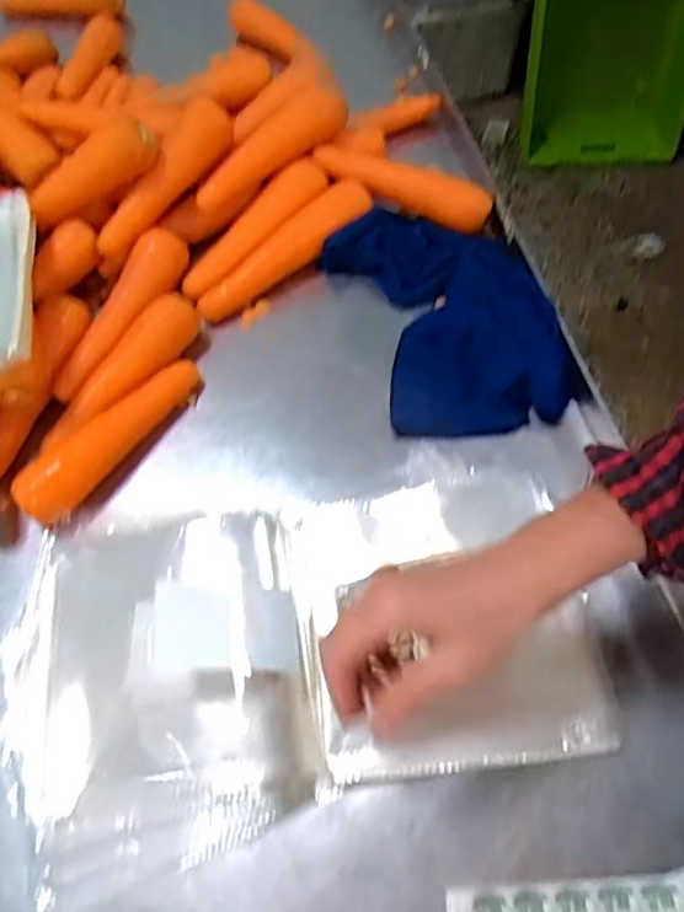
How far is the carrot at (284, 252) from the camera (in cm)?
74.2
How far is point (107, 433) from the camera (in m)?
0.626
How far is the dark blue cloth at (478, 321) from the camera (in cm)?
67.8
